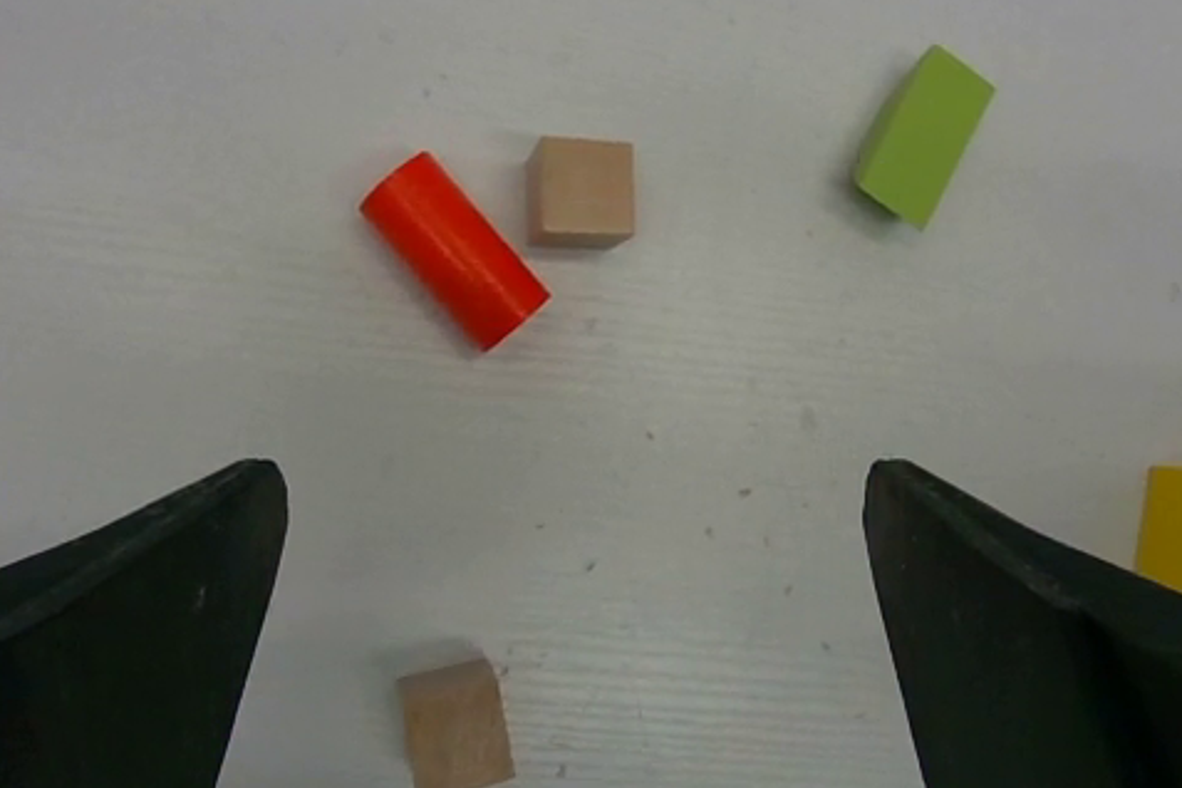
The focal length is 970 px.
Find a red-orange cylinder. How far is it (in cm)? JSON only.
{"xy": [417, 206], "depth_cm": 24.2}
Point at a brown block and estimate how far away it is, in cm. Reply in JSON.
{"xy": [457, 732], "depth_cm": 23.2}
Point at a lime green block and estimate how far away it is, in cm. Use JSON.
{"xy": [913, 149], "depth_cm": 28.5}
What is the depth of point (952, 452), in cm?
29.9
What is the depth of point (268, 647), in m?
0.24
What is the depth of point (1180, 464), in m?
0.32
